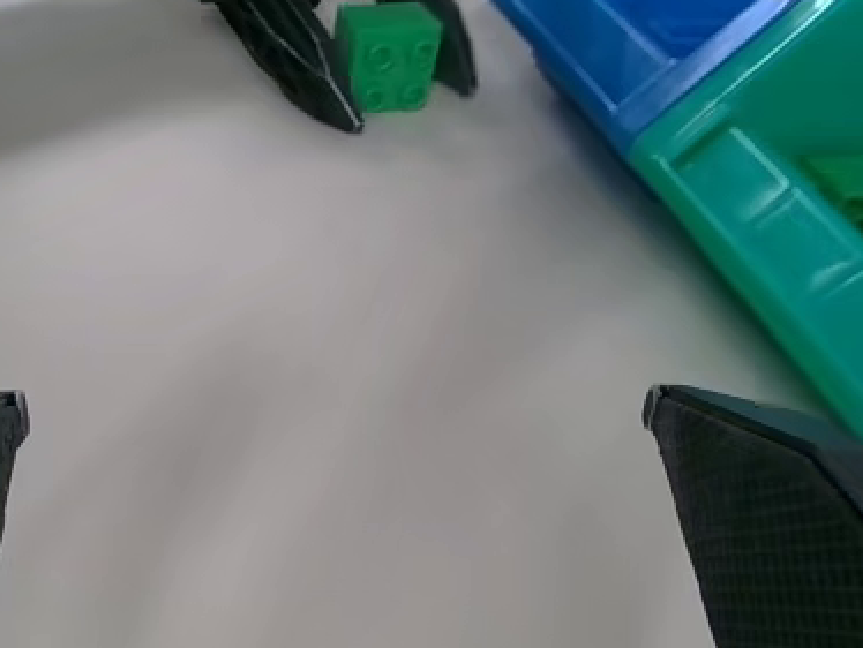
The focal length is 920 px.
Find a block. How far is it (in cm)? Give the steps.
Pixel: (391, 56)
Endpoints: (388, 3), (388, 111)
Apparent size = 111 - 3 = 108 px
Actual size ≈ 3.5 cm
Depth = focal length · actual size / apparent size = 920 · 3.5 / 108 = 29.8 cm
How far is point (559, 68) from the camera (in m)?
0.299
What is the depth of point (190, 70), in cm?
32.3
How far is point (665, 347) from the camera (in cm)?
24.2
